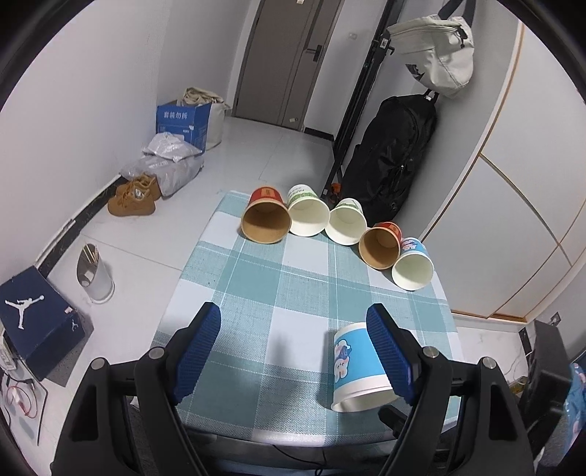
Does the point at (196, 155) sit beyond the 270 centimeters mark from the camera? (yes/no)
No.
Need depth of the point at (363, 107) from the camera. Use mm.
1244
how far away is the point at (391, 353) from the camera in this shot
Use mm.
79
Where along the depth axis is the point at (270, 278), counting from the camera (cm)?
29.8
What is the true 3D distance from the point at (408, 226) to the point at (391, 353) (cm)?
61.8
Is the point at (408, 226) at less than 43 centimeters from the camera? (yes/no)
No.
